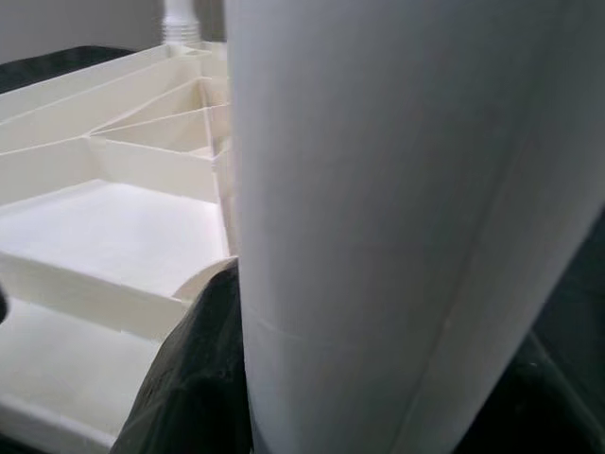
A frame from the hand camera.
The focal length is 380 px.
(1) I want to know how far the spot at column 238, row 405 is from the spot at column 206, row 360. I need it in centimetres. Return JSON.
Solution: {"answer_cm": 0.8}
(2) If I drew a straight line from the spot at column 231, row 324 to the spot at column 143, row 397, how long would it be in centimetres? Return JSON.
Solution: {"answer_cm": 1.7}
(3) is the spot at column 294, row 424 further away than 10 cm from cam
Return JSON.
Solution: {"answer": false}
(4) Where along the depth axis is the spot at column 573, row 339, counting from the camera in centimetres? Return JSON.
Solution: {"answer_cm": 6.4}
